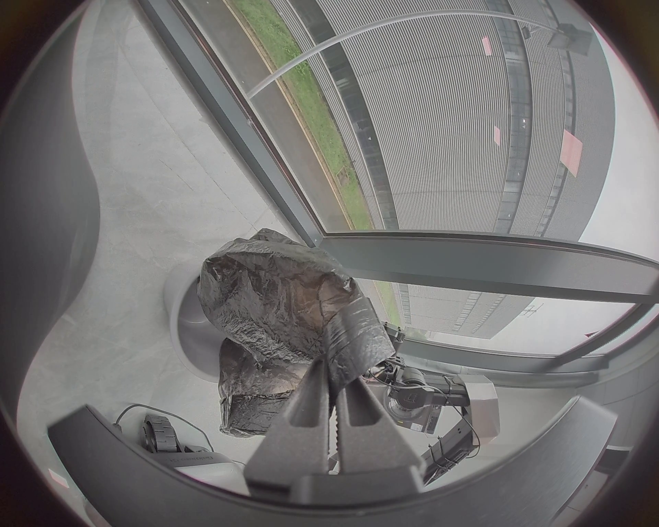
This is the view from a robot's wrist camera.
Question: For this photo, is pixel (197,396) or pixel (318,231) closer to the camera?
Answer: pixel (197,396)

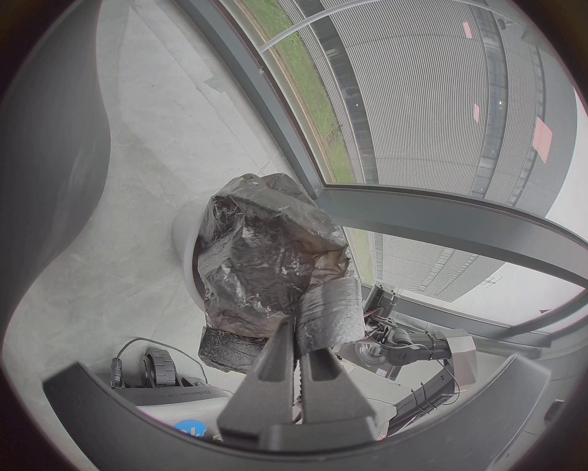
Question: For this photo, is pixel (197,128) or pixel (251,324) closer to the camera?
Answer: pixel (251,324)

